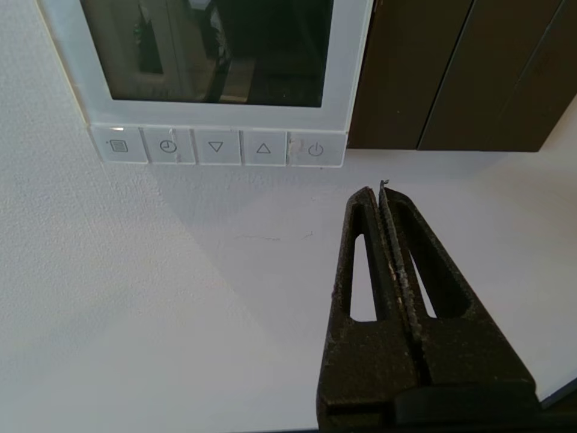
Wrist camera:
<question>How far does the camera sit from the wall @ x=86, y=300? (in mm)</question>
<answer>The camera is 227 mm from the wall @ x=86, y=300.</answer>
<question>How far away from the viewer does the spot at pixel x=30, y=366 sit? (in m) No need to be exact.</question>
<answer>The spot at pixel x=30, y=366 sits about 0.28 m away.</answer>
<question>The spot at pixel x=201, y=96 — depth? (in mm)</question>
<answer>It's about 117 mm away.</answer>
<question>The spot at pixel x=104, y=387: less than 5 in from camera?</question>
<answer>No</answer>
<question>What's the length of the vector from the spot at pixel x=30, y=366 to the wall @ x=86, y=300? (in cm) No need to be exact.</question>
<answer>Around 10 cm, point to point.</answer>
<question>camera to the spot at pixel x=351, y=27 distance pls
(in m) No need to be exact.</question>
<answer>0.10 m from the camera.</answer>
